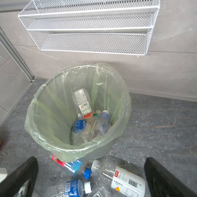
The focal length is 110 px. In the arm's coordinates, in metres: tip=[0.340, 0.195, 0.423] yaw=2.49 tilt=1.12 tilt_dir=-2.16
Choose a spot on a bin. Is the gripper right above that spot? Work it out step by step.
Bin: at (46, 119)
Spot straight below the gripper: (107, 182)
Gap right in the image ≈ -0.168 m
Gap up in the image ≈ 0.140 m
Image right, in the arm's axes = (cos(yaw), sin(yaw)) = (cos(2.49), sin(2.49)) = (-0.795, 0.606)
Image up, in the arm's axes = (-sin(yaw), cos(yaw)) = (-0.606, -0.795)
Move = gap right · image right + gap up · image up = -0.168 · (-0.795, 0.606) + 0.140 · (-0.606, -0.795) = (0.049, -0.213) m
Target = tip + move = (0.340, 0.195) + (0.049, -0.213) = (0.389, -0.018) m
Length of the move = √(0.049² + (-0.213)²) = 0.219 m
Lined up (within 0.02 m)? 0.219 ≥ 0.02, so no
